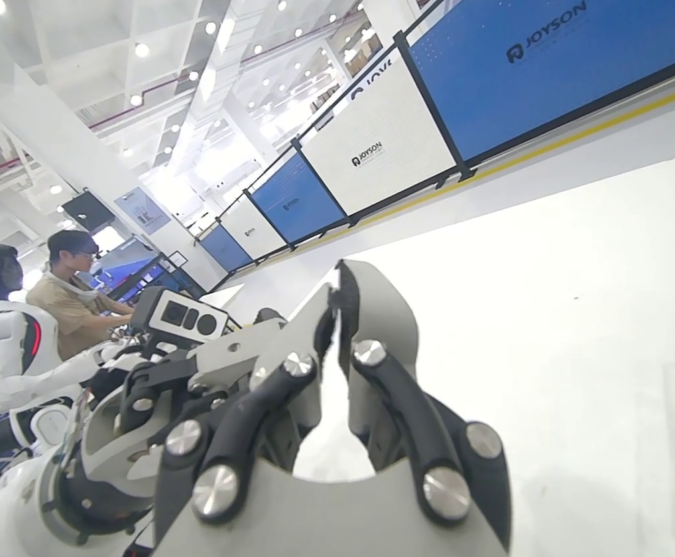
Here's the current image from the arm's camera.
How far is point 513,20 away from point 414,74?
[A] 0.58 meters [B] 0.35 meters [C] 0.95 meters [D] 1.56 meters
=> [A] 0.58 meters
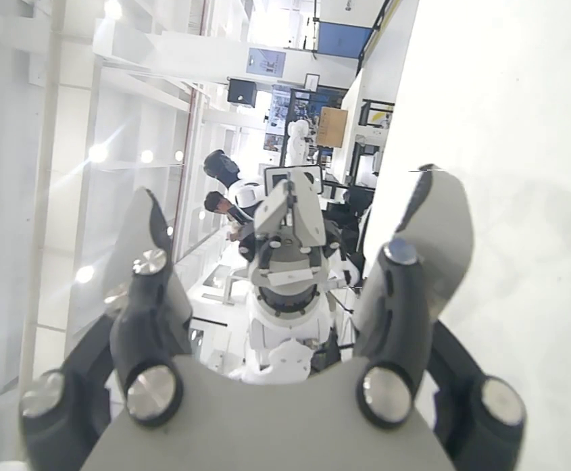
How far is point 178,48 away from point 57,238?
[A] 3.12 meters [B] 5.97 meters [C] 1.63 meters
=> [A] 3.12 meters
